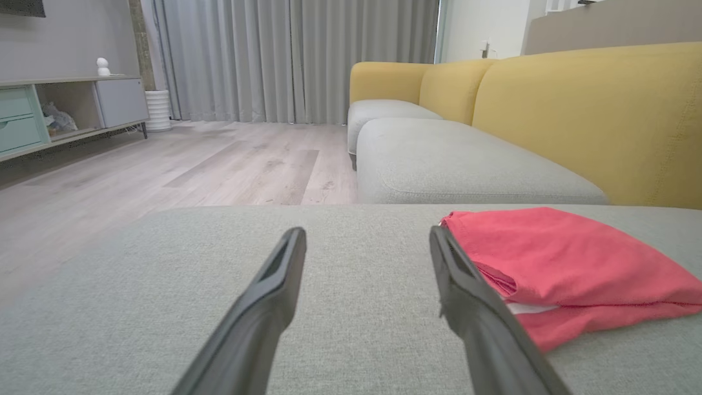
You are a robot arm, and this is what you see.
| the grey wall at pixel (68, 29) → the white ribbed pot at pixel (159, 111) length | 81 centimetres |
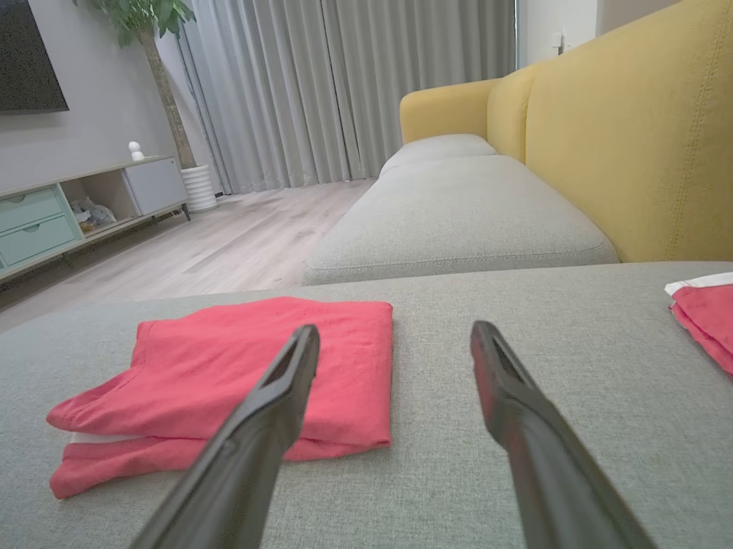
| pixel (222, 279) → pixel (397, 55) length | 260 centimetres |
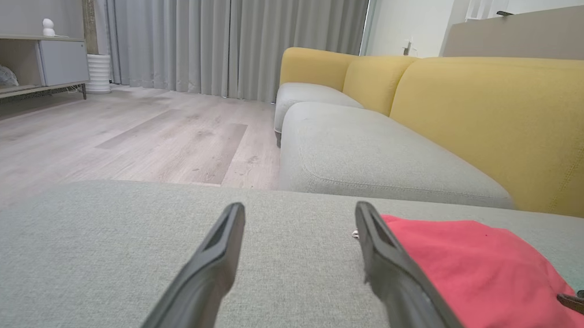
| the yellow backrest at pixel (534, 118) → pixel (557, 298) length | 66 centimetres |
